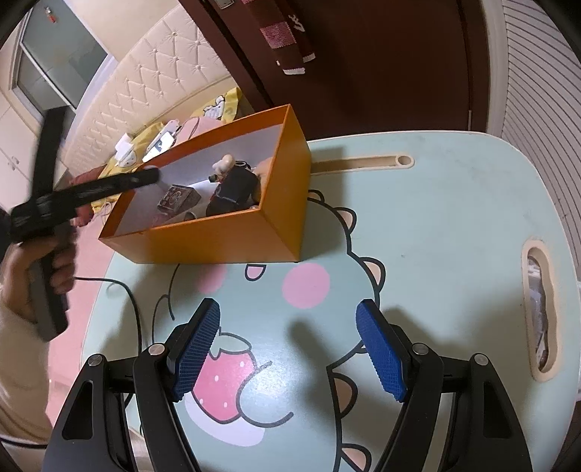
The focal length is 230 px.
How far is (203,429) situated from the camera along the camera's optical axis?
0.123 meters

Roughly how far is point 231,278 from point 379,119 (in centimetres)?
72.4

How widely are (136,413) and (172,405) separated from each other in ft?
0.671

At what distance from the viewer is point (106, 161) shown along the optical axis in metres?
1.101

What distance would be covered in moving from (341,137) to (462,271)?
186 mm

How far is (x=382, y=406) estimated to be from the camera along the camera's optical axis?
0.327 feet

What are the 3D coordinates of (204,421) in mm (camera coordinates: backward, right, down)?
(-128, -67, 145)

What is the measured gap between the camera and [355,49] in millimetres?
465

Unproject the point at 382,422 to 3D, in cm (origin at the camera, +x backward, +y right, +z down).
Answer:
(-9.3, 5.4, 10.8)

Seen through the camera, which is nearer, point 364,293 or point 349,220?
point 364,293

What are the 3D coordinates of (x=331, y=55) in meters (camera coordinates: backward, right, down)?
(-0.501, 0.117, -0.512)

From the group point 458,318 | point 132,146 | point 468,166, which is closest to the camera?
point 458,318

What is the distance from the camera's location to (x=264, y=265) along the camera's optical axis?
0.187 metres

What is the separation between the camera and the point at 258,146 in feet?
0.758

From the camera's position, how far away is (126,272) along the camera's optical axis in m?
0.277

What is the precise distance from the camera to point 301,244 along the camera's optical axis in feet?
0.603

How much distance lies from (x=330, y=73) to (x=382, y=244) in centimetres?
63.5

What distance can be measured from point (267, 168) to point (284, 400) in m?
0.185

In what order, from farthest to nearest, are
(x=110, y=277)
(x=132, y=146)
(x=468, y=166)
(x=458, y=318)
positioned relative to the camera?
(x=132, y=146) > (x=110, y=277) > (x=468, y=166) > (x=458, y=318)

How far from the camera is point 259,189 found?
19.7 centimetres

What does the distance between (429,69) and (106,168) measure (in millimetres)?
1446

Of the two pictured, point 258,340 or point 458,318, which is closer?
point 458,318

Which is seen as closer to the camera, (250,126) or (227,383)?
(227,383)
